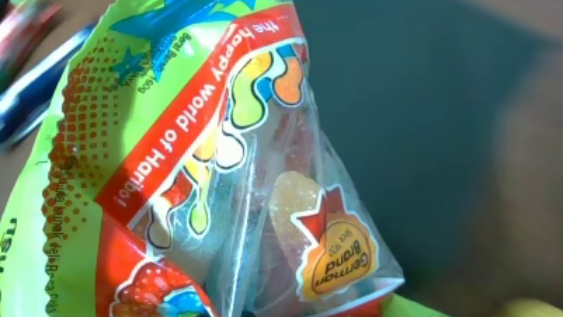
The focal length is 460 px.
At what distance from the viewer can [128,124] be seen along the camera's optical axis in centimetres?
10.9

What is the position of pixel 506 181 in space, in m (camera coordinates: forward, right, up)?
(0.357, 0.162, -0.018)

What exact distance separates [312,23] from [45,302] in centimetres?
34.9

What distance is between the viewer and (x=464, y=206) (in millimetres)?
348

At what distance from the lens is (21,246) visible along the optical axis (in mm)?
88

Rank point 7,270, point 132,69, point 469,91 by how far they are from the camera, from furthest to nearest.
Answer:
1. point 469,91
2. point 132,69
3. point 7,270

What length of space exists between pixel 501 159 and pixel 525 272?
0.273 ft

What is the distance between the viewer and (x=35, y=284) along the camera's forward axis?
85 mm

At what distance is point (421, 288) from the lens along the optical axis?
0.325m

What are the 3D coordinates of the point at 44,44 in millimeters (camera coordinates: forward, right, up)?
(374, -205, 100)

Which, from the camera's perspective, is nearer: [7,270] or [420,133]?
[7,270]

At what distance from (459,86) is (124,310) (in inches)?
13.74

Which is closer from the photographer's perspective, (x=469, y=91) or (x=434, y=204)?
(x=434, y=204)

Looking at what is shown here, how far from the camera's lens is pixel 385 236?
13.21 inches

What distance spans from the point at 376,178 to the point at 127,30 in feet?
0.873

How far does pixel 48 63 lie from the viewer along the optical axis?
0.340 meters

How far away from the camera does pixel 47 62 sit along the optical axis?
0.340 m

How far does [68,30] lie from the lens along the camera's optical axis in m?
0.381

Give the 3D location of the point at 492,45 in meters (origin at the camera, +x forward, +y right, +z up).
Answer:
(0.396, 0.167, 0.090)

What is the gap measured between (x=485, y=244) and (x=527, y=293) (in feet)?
0.133

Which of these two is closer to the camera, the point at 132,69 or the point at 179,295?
the point at 179,295

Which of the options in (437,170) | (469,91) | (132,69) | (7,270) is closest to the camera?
(7,270)

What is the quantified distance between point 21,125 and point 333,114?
0.245 meters
